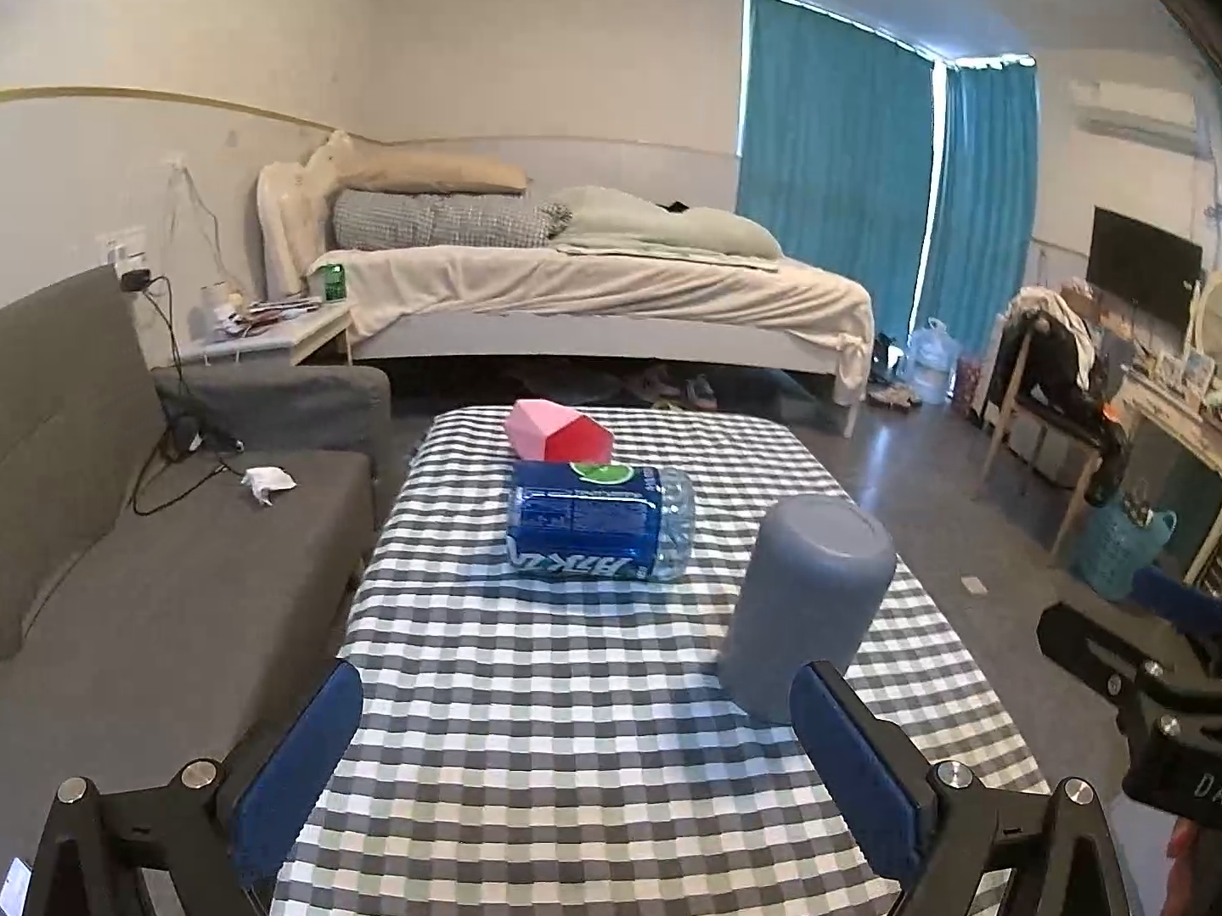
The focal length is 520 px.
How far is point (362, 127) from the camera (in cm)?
199.6
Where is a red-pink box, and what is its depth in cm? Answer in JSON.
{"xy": [544, 429], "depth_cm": 38.8}
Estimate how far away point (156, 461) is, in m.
0.797
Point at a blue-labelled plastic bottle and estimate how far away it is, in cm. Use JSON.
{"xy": [577, 518], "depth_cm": 29.8}
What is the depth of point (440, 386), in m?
1.984
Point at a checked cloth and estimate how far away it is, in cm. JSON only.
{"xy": [549, 836], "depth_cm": 18.9}
